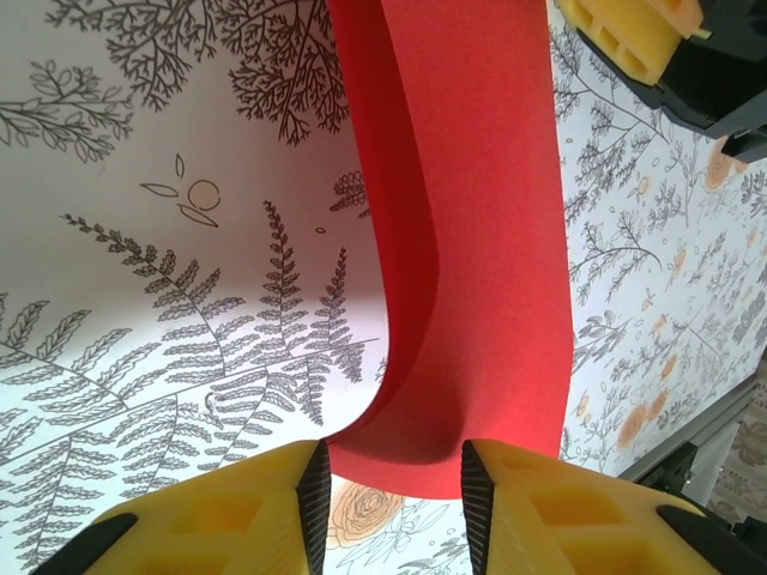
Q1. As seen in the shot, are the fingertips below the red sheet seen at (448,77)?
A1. yes

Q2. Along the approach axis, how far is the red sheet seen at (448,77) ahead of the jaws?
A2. 1.1 in

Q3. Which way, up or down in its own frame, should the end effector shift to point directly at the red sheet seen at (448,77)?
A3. up

